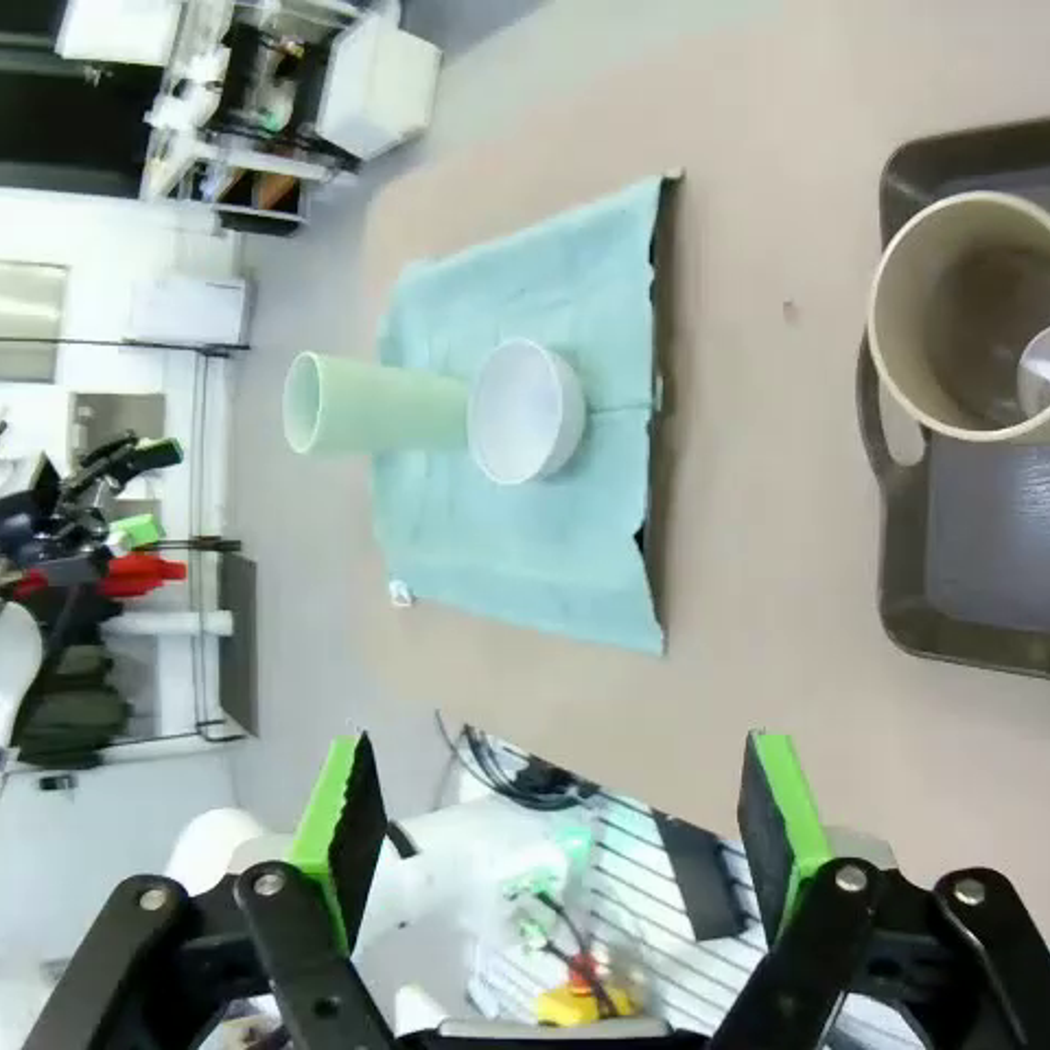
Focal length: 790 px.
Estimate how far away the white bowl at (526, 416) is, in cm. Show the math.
Physical span ≈ 11.2 cm
Edge pixels: (527, 340), (527, 480)
Span in the image = 480 - 340 = 140 px
Depth = focal length · physical span / span in the image = 790 · 11.2 / 140 = 63.2 cm
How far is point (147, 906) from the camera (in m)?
0.09
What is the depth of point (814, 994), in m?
0.08
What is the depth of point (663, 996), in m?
0.76
